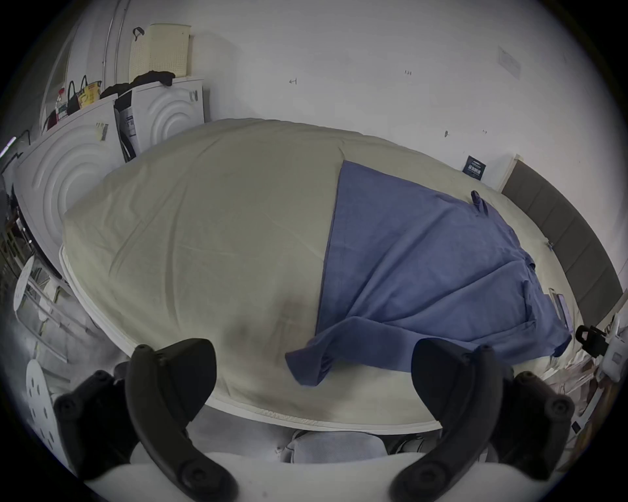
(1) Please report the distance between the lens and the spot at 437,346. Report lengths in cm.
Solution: Approximately 6.6 cm.
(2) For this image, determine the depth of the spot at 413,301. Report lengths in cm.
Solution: Roughly 20.0 cm.
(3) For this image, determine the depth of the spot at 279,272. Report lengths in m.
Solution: Looks like 0.212 m.
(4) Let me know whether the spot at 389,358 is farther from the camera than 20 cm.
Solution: no
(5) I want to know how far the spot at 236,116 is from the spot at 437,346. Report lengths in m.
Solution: Approximately 1.464 m.
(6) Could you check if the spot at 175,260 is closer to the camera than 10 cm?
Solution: no
